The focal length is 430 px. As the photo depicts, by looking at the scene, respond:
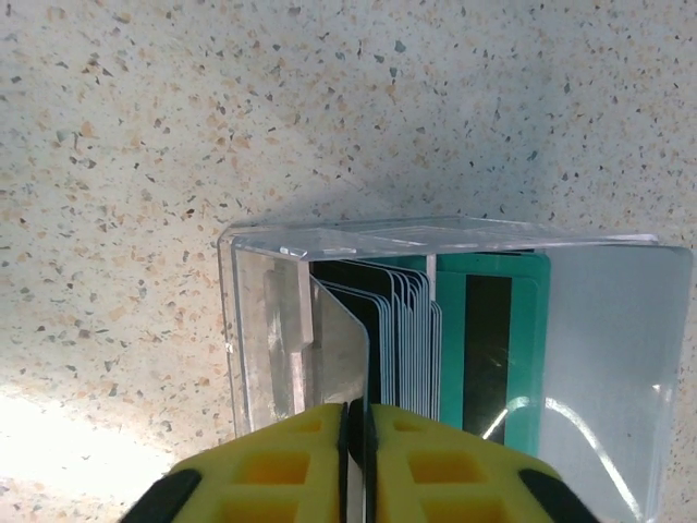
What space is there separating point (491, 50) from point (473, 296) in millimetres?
102

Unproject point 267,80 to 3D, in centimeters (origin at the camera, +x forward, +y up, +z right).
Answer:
(13.8, 6.0, -2.7)

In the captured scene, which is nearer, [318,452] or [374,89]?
[318,452]

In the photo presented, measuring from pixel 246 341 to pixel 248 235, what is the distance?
3.7cm

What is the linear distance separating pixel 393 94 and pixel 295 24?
0.040 meters

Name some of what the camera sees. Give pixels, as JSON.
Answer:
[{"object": "clear plastic box", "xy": [615, 360]}]

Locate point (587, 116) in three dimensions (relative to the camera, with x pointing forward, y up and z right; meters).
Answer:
(0.183, 0.065, 0.103)

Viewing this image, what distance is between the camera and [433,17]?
0.501 ft

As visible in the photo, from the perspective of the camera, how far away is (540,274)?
0.409 feet

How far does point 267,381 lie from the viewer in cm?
15.2

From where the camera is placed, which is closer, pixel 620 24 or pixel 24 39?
pixel 24 39

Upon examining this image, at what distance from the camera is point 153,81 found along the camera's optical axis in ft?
0.418

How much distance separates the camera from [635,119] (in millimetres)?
193

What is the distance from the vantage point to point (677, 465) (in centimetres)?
25.2

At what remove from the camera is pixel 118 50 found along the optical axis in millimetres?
123

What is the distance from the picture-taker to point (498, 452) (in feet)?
0.223

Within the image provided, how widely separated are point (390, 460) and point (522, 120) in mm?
153

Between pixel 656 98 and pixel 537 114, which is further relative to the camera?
pixel 656 98
